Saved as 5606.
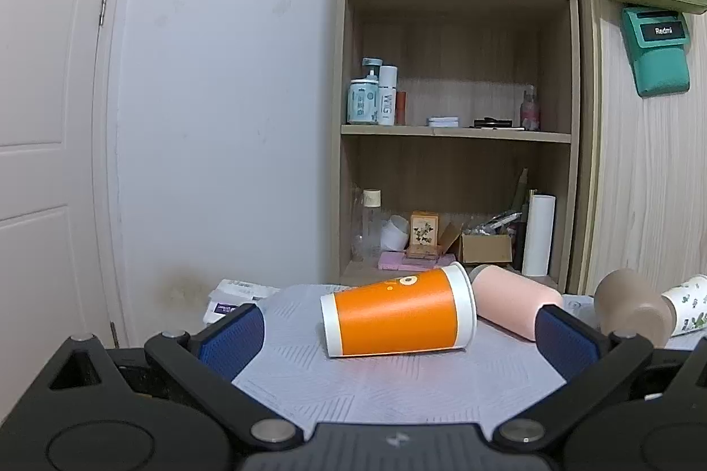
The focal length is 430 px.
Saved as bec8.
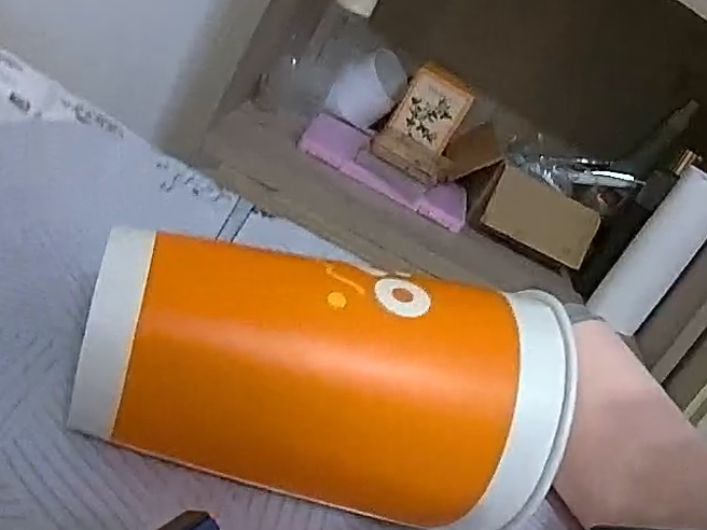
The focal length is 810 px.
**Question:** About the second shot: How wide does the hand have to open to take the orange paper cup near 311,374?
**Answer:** 0.069 m

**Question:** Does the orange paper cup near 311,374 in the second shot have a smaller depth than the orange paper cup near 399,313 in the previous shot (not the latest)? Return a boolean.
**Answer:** true

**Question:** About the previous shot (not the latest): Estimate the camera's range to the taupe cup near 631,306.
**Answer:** 0.353 m

